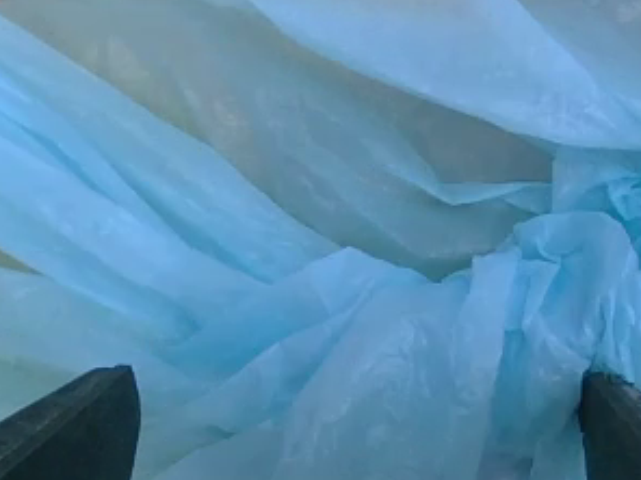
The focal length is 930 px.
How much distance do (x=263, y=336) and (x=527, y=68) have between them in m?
0.067

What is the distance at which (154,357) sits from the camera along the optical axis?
175 mm

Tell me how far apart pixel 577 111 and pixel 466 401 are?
55mm

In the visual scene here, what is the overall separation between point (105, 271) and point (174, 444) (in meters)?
0.035

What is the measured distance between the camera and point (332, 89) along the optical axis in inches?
7.23

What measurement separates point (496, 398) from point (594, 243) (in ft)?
0.101

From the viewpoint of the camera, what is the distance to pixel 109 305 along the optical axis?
17.8 cm

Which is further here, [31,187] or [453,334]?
[31,187]

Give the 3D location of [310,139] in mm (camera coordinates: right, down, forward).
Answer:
(-2, -20, 184)

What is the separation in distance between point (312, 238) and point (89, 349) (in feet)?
0.157

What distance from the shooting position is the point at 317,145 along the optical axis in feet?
0.601

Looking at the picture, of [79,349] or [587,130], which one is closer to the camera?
[587,130]

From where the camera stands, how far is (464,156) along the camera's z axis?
176 mm

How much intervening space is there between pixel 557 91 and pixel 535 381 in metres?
0.052

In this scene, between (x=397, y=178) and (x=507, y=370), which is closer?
(x=507, y=370)

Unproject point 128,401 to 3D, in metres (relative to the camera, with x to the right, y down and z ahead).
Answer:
(-0.029, 0.025, 0.147)

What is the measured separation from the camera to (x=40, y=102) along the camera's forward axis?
0.180 metres

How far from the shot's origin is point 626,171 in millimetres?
161

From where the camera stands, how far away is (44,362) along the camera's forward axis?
192 millimetres

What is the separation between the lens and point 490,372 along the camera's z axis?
14.3cm

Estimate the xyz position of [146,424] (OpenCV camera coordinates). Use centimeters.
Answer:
(-3.1, 3.3, 17.0)
